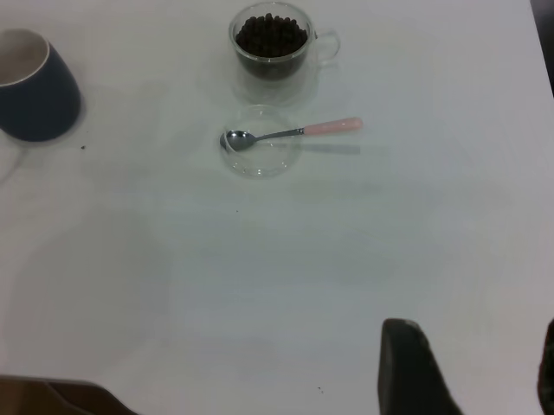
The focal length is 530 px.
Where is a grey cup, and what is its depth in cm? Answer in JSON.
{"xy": [35, 87], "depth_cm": 50.7}
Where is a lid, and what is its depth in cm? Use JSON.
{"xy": [260, 157], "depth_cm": 55.6}
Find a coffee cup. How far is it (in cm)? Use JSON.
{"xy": [271, 44], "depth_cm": 54.2}
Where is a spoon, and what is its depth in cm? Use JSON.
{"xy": [299, 132], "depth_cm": 56.5}
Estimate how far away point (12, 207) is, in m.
0.534
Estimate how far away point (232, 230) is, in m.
0.517
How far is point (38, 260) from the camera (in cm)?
50.5
